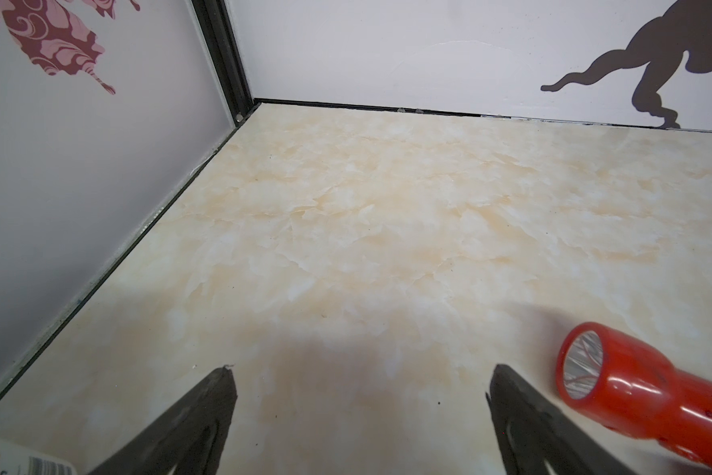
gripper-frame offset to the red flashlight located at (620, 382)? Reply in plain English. Shift 4.9 inches right, 1.1 inches down and 0.8 inches forward.
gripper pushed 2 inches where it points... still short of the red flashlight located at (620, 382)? no
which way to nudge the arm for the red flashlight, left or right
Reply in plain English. From what I can see, right.
